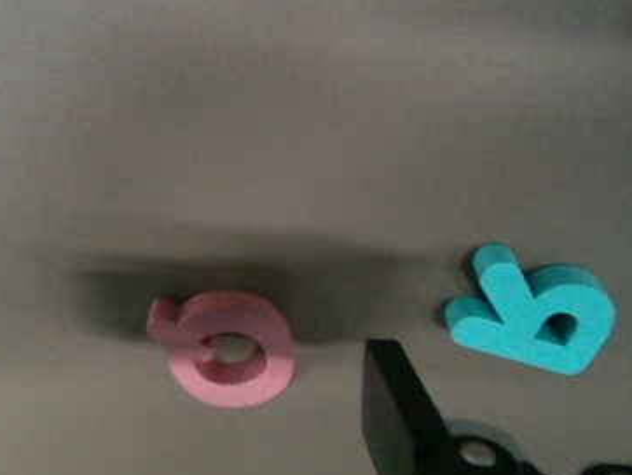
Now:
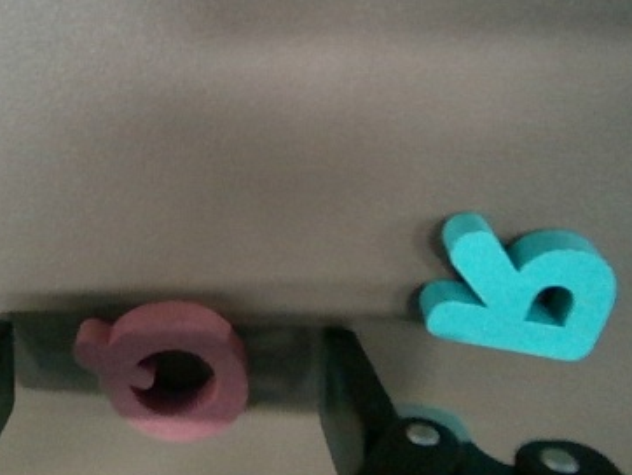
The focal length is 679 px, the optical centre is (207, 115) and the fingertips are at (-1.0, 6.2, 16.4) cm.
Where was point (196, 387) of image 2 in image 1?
[247, 362]
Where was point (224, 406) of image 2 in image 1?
[271, 381]
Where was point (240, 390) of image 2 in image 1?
[286, 369]
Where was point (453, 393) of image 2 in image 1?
[465, 390]
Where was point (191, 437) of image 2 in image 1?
[239, 404]
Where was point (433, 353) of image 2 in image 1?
[453, 356]
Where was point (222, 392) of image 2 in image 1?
[271, 370]
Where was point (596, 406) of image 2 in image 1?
[583, 410]
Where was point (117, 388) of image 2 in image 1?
[181, 358]
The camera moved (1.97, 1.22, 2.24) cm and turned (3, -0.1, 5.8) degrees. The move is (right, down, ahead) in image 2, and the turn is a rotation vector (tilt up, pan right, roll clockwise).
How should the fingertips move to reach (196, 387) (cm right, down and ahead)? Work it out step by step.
In image 1: (247, 362)
Lens distortion: small
Without the rotation = (247, 362) rotated by (-3, 0.1, -5.8) degrees = (276, 398)
Shift in x = 276 - 196 = 80 px
Pixels from centre = 276 - 207 = 69 px
Depth = (focal length * move right - pixels from centre * move ahead) / shift = (679 * 1.97 - 69 * 2.24) / 80 = (1337.63 - 154.56) / 80 = 1183.07 / 80 = 14.8 cm
Right of the camera = (x - centre x) * depth / focal length = (196 - 207) * 14.8 / 679 = -0.2 cm
Down from the camera = (y - centre y) * depth / focal length = (387 - 115) * 14.8 / 679 = 5.9 cm
Offset = (right, down, depth) - fingertips = (-0.2, 5.9, 14.8) - (-1.0, 6.2, 16.4) = (0.8, -0.3, -1.6) cm
Between the fingers? yes
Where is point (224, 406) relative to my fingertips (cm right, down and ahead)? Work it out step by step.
In image 1: (271, 381)
Lens distortion: small
Without the rotation = (271, 381) rotated by (-3, 0.1, -5.8) degrees = (303, 415)
Shift in x = 303 - 224 = 79 px
Pixels from centre = 303 - 207 = 96 px
Depth = (focal length * move right - pixels from centre * move ahead) / shift = (679 * 1.97 - 96 * 2.24) / 79 = (1337.63 - 215.04) / 79 = 1122.59 / 79 = 14.2 cm
Right of the camera = (x - centre x) * depth / focal length = (224 - 207) * 14.2 / 679 = 0.4 cm
Down from the camera = (y - centre y) * depth / focal length = (406 - 115) * 14.2 / 679 = 6.1 cm
Offset = (right, down, depth) - fingertips = (0.4, 6.1, 14.2) - (-1.0, 6.2, 16.4) = (1.4, -0.1, -2.2) cm
Between the fingers? yes
